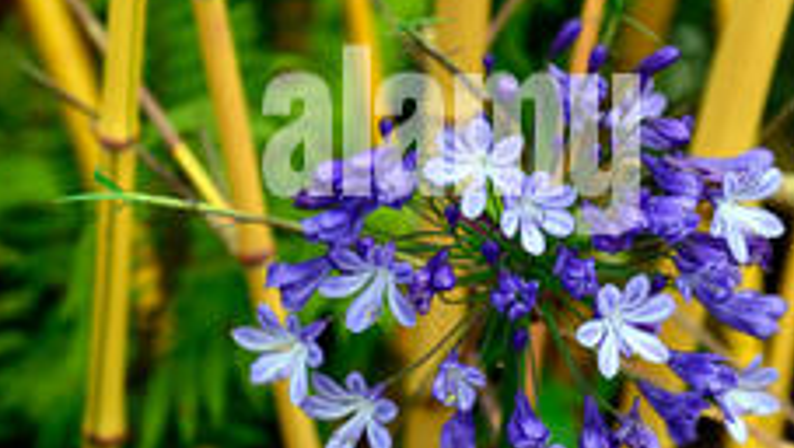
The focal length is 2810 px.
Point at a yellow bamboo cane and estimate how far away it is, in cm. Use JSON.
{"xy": [257, 285], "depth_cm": 119.1}
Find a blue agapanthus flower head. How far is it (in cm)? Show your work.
Pixel: (536, 281)
Edge pixels: (236, 330), (781, 232)
Span in pixels = √((781 − 236)² + (330 − 232)²) = 554 px
Actual span ≈ 19.8 cm
Distance = focal length × actual span / span in pixels = 2810 × 19.8 / 554 = 100.4 cm
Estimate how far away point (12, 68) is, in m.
1.598
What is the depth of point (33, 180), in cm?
148.6
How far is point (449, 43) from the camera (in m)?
1.197
